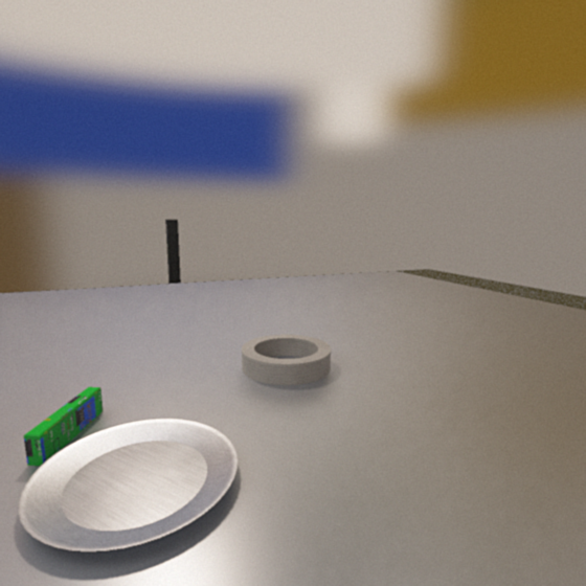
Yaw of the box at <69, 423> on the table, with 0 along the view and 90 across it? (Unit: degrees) 3
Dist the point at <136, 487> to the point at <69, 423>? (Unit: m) 0.093
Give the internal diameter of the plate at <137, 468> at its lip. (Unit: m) 0.130
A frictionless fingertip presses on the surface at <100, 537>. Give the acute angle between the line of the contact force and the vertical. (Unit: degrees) 20
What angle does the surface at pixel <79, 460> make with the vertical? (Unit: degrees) 71
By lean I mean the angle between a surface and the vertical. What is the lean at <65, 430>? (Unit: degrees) 0
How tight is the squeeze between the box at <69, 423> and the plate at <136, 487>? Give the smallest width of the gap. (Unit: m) 0.008
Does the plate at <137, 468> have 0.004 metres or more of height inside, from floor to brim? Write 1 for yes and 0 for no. 1
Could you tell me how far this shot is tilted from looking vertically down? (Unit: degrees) 79
